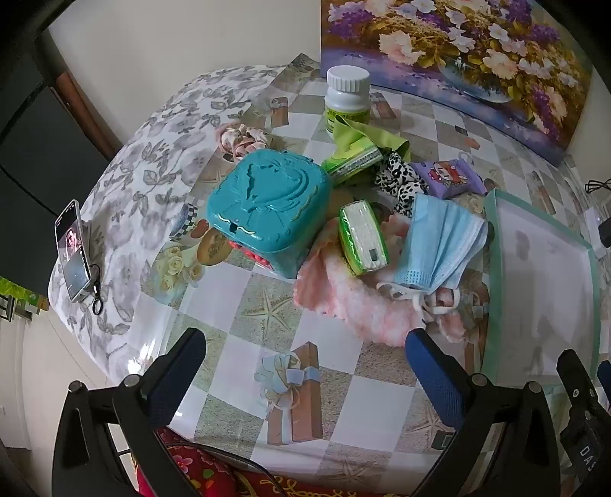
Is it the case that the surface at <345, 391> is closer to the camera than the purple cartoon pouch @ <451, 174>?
Yes.

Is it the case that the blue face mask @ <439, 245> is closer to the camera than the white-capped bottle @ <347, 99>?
Yes.

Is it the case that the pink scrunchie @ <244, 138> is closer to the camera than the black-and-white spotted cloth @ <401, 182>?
No.

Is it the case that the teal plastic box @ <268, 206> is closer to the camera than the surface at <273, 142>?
Yes.

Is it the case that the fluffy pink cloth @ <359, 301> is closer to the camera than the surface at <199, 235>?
Yes.

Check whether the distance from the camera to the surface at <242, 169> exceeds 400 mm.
No.

